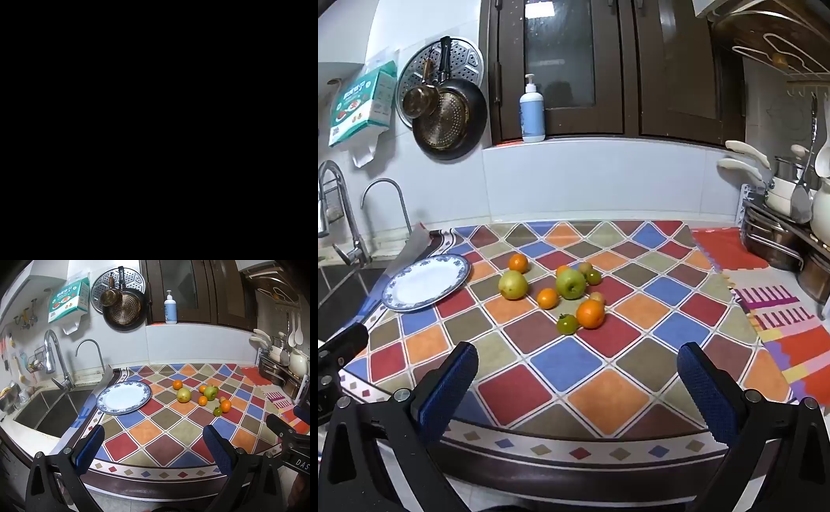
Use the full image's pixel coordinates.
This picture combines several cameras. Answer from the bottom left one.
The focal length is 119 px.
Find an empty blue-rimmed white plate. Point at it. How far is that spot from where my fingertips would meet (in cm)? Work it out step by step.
Where the fingertips would meet: at (153, 422), depth ≈ 13.1 cm
Empty blue-rimmed white plate: at (124, 397), depth ≈ 44.7 cm
Ahead = object depth - fingertip depth = 44.7 - 13.1 = 31.6 cm
Right of the fingertips ≈ -11.2 cm
Down from the fingertips ≈ -1.1 cm
Straight-line distance = √(ahead² + right² + down²) = √(31.6² + (-11.2)² + (-1.1)²) = 33.5 cm
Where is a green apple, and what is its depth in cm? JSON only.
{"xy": [210, 393], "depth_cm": 36.9}
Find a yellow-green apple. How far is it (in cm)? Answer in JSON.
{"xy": [183, 395], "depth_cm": 37.4}
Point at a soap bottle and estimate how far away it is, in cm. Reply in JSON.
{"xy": [170, 308], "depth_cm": 47.0}
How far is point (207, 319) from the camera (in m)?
0.534
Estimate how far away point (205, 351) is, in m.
0.576
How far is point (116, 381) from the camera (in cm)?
57.6
